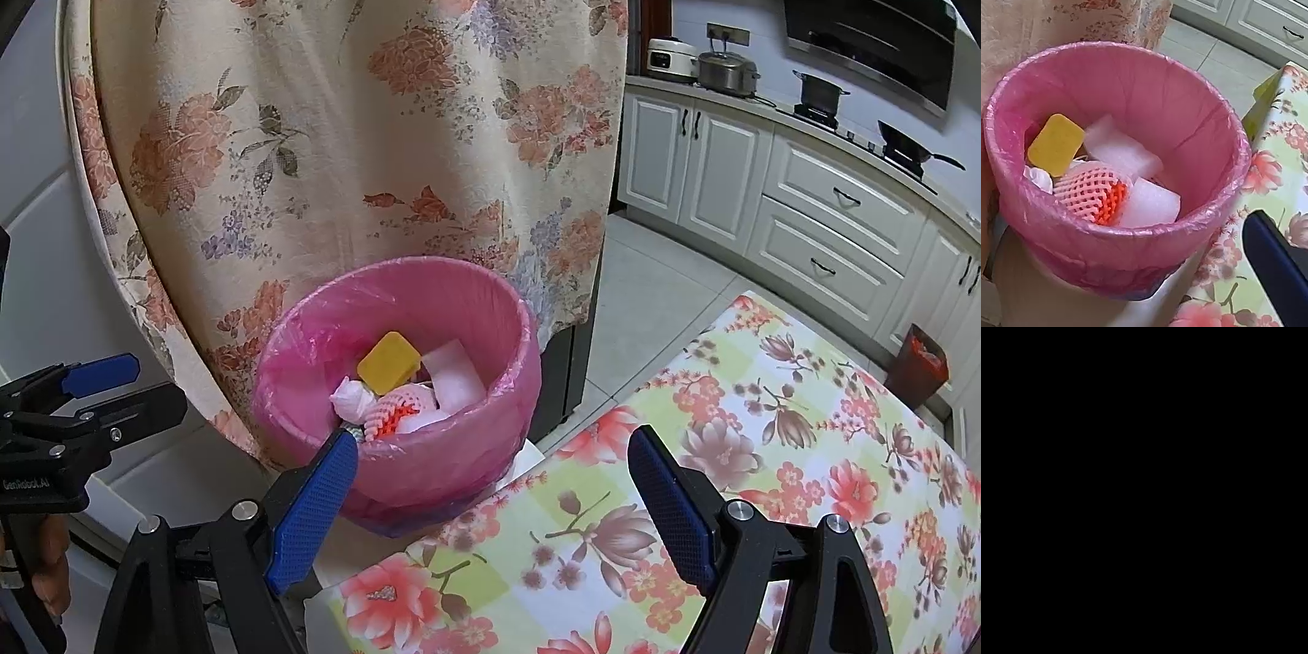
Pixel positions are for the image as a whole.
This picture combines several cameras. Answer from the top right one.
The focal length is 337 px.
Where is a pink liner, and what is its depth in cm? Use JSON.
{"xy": [1125, 92], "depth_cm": 41.7}
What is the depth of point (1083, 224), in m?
0.215
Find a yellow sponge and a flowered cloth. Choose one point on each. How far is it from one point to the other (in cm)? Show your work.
Yellow sponge: pixel (1056, 143), depth ≈ 39.3 cm
Flowered cloth: pixel (1299, 157), depth ≈ 40.2 cm
Gap in the image plane ≈ 32.3 cm
Depth gap = 40.2 - 39.3 = 0.9 cm
Total distance = sqrt(gap in the image plane^2 + depth gap^2) = sqrt(32.3^2 + 0.9^2) = 32.3 cm
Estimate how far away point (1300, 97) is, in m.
0.507
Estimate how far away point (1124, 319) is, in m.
0.356
